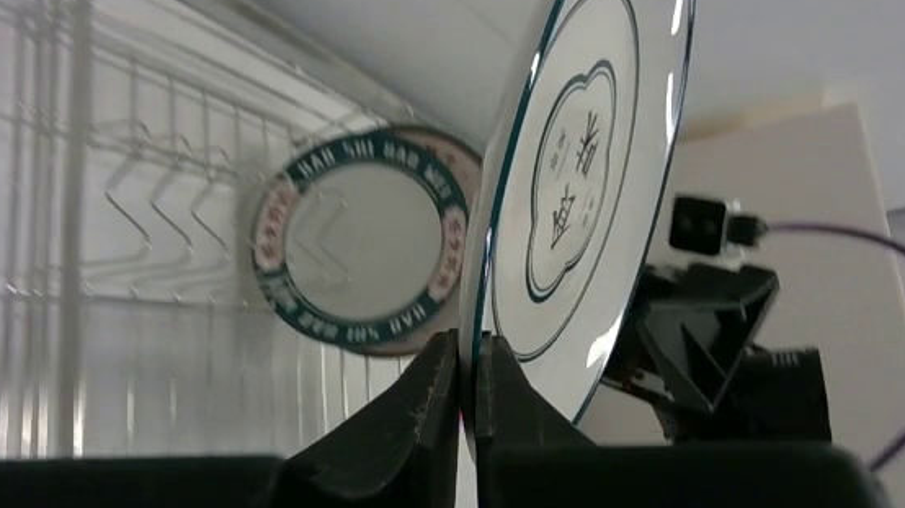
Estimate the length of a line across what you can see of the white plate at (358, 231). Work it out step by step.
Actual size ≈ 17.5 cm
Opposite edges: (310, 335), (412, 143)
Apparent size = √((412 − 310)² + (335 − 143)²) = 217 px
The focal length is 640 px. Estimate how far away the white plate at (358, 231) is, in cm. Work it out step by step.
Distance = focal length × actual size ÷ apparent size = 640 × 17.5 ÷ 217 = 51.6 cm
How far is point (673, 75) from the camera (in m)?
0.206
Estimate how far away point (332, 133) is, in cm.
66.4
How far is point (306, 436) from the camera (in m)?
0.555
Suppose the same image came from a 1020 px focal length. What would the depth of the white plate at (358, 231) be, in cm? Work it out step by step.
Distance = focal length × actual size ÷ apparent size = 1020 × 17.5 ÷ 217 = 82.3 cm
